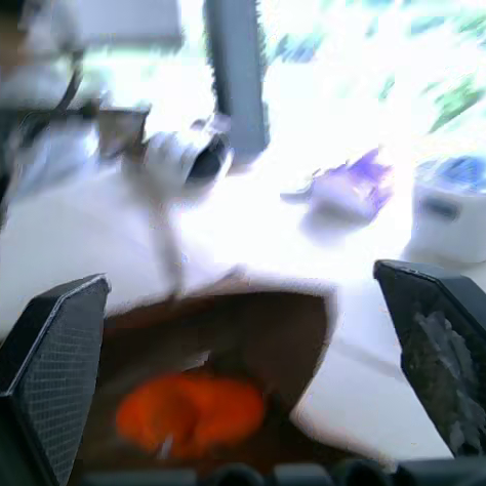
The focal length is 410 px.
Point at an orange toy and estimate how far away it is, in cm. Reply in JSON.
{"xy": [201, 412], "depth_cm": 26.4}
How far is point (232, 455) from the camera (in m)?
0.238
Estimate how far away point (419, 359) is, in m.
0.083
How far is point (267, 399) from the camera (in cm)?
26.3
